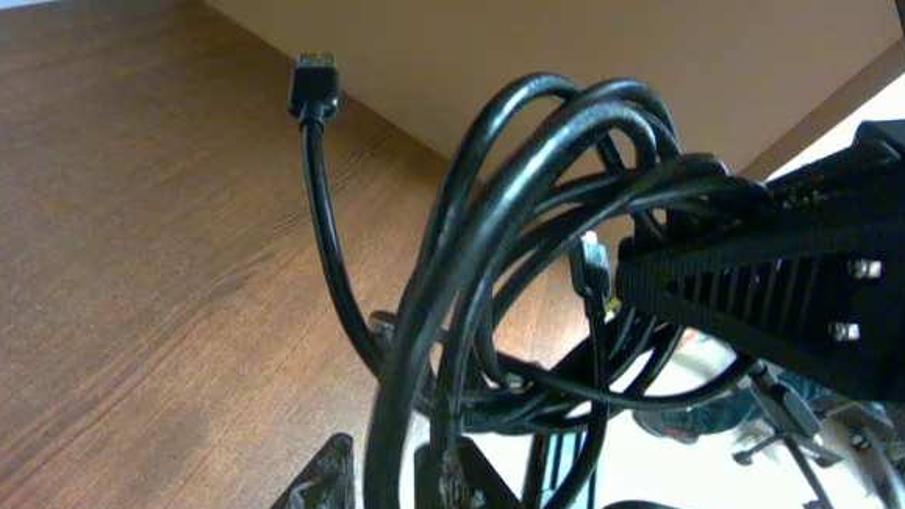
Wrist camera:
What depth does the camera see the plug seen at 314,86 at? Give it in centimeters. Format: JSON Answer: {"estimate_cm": 15.7}
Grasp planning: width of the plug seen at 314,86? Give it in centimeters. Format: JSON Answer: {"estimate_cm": 1.5}
